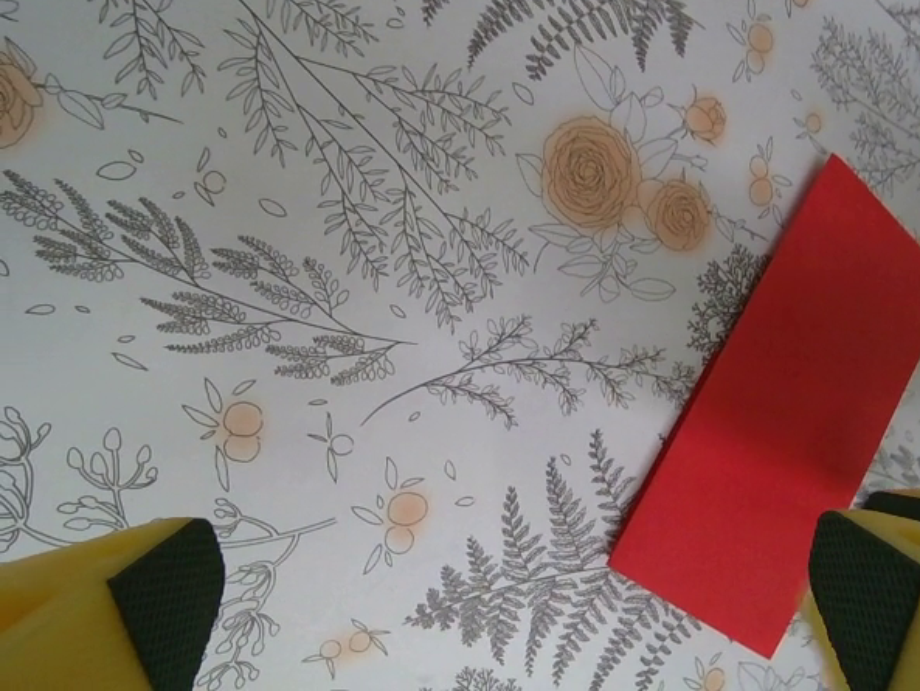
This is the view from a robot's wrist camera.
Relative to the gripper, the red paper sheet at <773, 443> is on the right.
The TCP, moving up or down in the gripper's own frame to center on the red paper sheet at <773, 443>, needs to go 83 mm down.
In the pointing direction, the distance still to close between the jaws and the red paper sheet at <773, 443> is 132 mm.
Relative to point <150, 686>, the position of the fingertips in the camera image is higher.
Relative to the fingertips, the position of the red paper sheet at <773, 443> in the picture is higher.
